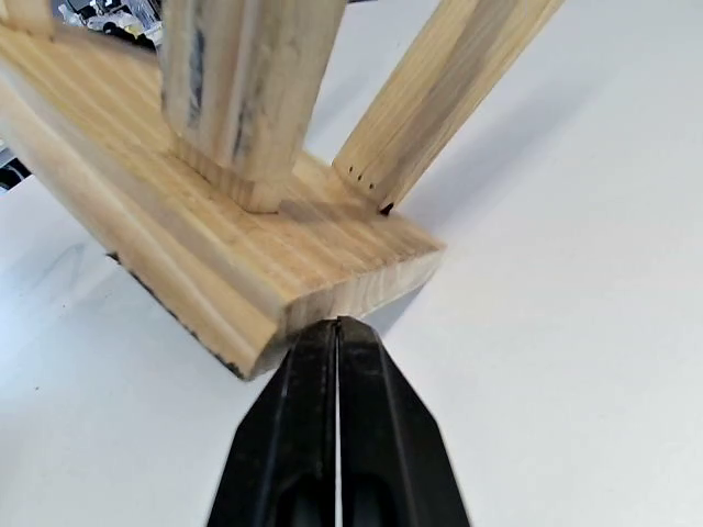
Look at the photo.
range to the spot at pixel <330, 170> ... 20.2 centimeters
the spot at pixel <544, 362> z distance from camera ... 13.9 centimeters
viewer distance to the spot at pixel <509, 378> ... 14.1 centimeters
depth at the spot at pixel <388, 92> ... 17.9 centimeters
